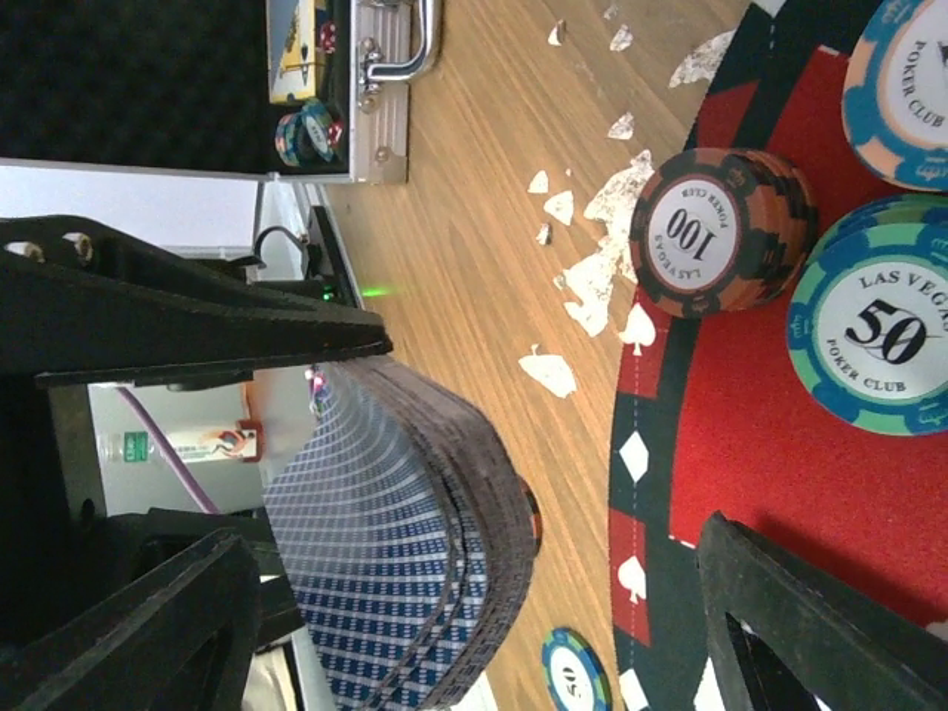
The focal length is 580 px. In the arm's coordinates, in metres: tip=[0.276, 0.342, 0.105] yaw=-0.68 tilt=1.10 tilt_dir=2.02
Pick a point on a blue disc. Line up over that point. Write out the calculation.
Blue disc: pixel (893, 97)
Going straight down, the gripper lands at: (479, 557)
Error right in the image ≈ 0.026 m
Error up in the image ≈ 0.078 m
Image right, in the arm's axes = (cos(yaw), sin(yaw)) = (cos(-0.68), sin(-0.68)) = (0.778, -0.629)
Image up, in the arm's axes = (-sin(yaw), cos(yaw)) = (0.629, 0.778)
Move = error right × image right + error up × image up = 0.026 × (0.778, -0.629) + 0.078 × (0.629, 0.778) = (0.069, 0.044) m
New position = tip + move = (0.276, 0.342) + (0.069, 0.044) = (0.345, 0.386) m
Length of the move = √(0.069² + 0.044²) = 0.082 m
Lined up to begin with (within 0.02 m)? 0.082 ≥ 0.02, so no
